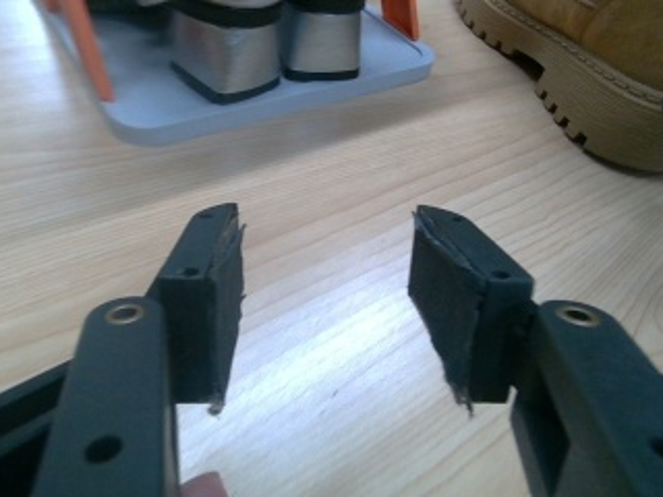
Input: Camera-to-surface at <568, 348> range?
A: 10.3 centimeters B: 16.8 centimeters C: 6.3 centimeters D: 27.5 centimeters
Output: C
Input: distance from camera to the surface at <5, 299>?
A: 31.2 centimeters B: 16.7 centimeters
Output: B
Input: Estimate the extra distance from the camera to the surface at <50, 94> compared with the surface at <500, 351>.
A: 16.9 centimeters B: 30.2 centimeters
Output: A
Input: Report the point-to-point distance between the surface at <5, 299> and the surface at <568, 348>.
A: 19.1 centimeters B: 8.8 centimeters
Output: A
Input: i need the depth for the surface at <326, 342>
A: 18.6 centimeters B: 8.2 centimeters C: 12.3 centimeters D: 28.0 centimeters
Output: A
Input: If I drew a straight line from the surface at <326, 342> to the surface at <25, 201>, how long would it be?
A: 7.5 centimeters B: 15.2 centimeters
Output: B
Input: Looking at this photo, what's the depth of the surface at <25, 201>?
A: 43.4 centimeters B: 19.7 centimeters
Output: B
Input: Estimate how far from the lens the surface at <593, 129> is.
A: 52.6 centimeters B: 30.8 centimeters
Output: B
